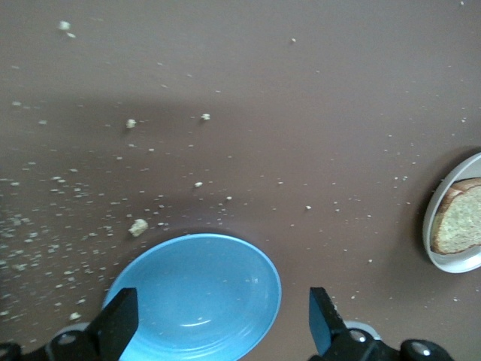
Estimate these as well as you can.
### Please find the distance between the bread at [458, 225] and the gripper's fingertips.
0.399 meters

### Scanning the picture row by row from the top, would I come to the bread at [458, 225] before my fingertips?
yes

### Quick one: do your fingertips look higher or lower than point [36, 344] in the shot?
higher

